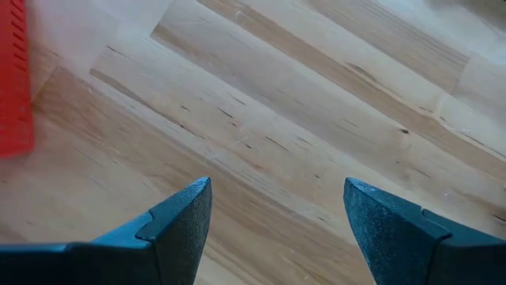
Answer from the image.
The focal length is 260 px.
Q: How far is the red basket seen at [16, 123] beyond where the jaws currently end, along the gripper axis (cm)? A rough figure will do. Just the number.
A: 6
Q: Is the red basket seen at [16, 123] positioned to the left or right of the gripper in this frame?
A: left
